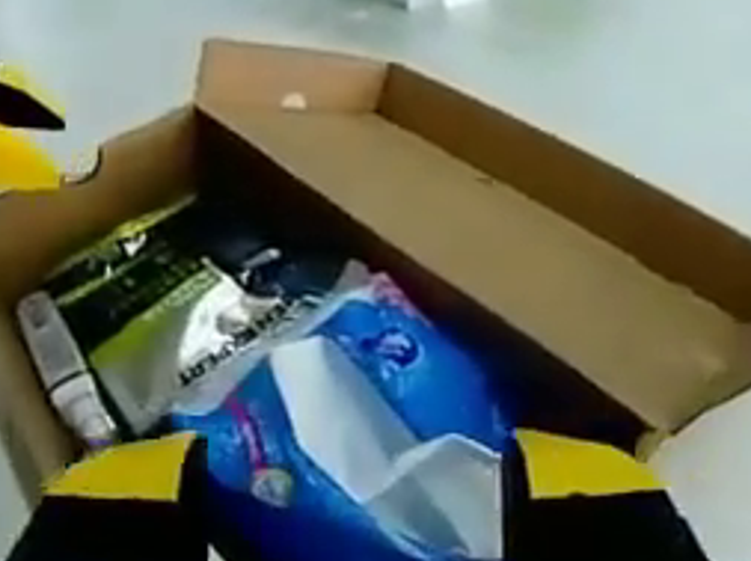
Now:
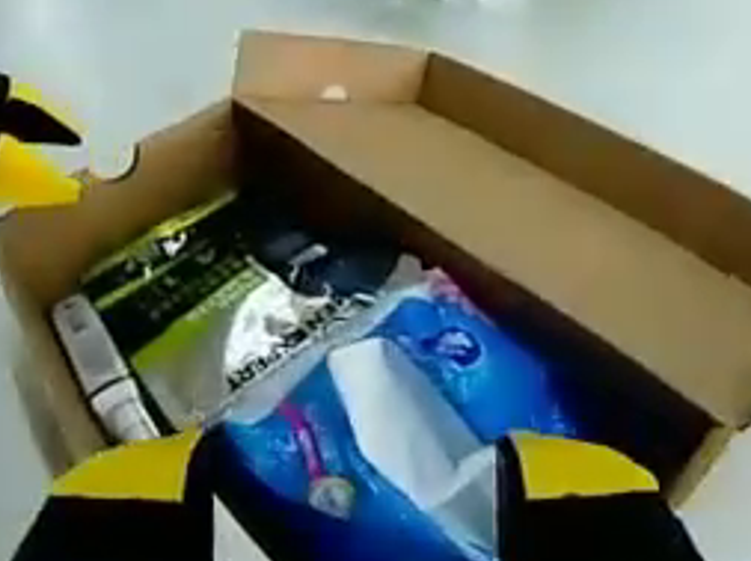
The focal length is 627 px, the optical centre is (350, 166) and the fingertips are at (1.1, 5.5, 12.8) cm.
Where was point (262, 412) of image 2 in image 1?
[210, 406]
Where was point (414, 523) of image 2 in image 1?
[348, 515]
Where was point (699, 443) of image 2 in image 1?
[632, 446]
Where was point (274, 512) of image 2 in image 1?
[219, 501]
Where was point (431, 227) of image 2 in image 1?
[379, 233]
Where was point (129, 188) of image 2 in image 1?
[92, 189]
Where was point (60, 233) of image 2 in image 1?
[25, 231]
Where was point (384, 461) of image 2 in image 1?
[321, 455]
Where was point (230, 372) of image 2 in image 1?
[182, 368]
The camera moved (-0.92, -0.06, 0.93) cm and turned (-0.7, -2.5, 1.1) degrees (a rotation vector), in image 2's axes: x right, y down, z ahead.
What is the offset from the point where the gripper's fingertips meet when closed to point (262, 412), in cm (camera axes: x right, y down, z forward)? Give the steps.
Same point in image 1: (210, 406)
Lens distortion: too large to triangulate
Depth by eye ≈ 19.9 cm
Right of the camera ≈ -3.0 cm
Down from the camera ≈ 8.3 cm
From the fingertips = (right, down, depth) - fingertips = (-3.0, 8.3, 19.9) - (1.1, 5.5, 12.8) = (-4.1, 2.8, 7.1) cm
Would closing now pinch that exact spot? no
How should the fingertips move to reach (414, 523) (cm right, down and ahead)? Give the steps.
Same point in image 1: (348, 515)
Lens distortion: too large to triangulate
Depth by eye ≈ 15.2 cm
Right of the camera ≈ 1.8 cm
Down from the camera ≈ 9.9 cm
From the fingertips = (right, down, depth) - fingertips = (1.8, 9.9, 15.2) - (1.1, 5.5, 12.8) = (0.7, 4.4, 2.4) cm
Would closing now pinch that exact spot? no
